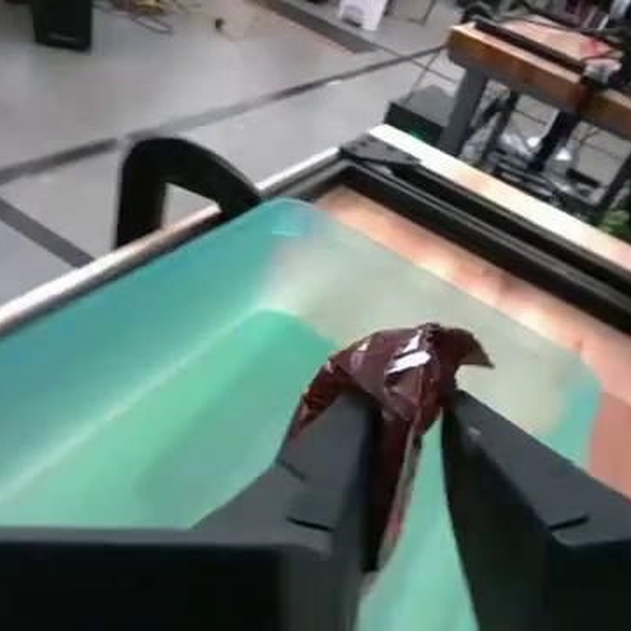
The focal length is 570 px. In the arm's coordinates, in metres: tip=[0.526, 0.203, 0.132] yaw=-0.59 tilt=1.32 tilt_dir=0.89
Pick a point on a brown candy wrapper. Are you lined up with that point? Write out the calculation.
Brown candy wrapper: at (400, 365)
Going straight down, the gripper lands at: (411, 419)
Offset right in the image ≈ -0.007 m
Offset up in the image ≈ -0.001 m
Image right, in the arm's axes = (cos(yaw), sin(yaw)) = (cos(-0.59), sin(-0.59)) = (0.831, -0.556)
Image up, in the arm's axes = (-sin(yaw), cos(yaw)) = (0.556, 0.831)
Move = offset right × image right + offset up × image up = -0.007 × (0.831, -0.556) + (-0.001) × (0.556, 0.831) = (-0.006, 0.003) m
Goal = tip + move = (0.526, 0.203) + (-0.006, 0.003) = (0.520, 0.206) m
Distance to move = √((-0.006)² + 0.003²) = 0.007 m
Lined up (within 0.02 m)? 0.007 < 0.02, so yes
